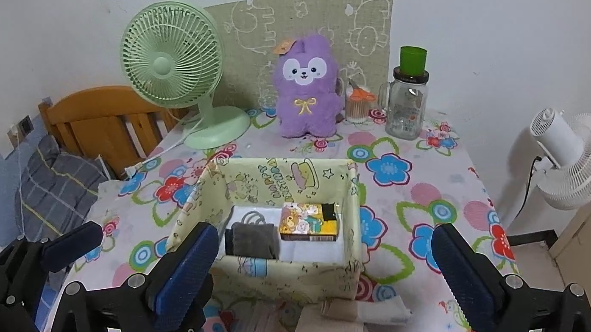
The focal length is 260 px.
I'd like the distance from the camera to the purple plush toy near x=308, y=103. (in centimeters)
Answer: The depth is 51.6 cm.
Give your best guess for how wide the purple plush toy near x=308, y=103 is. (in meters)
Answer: roughly 0.124 m
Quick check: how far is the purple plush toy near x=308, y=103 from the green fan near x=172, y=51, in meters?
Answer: About 0.282 m, straight-line.
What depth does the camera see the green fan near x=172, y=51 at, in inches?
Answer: Depth: 14.4 in.
